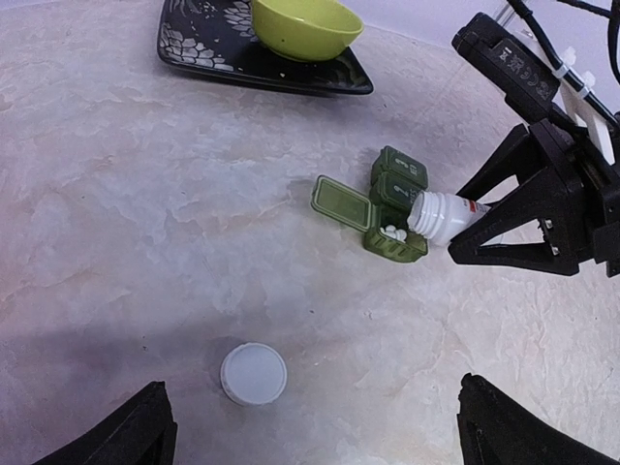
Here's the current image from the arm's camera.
Seen from the hand camera, aiming at the black tray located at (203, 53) calls for a shift up.
From the fingertips, the nearer of the containers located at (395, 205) and the loose cap is the loose cap.
The left-right offset of the black tray with respect to the end effector is 91mm left.
The black tray appears at a camera distance of 254mm.
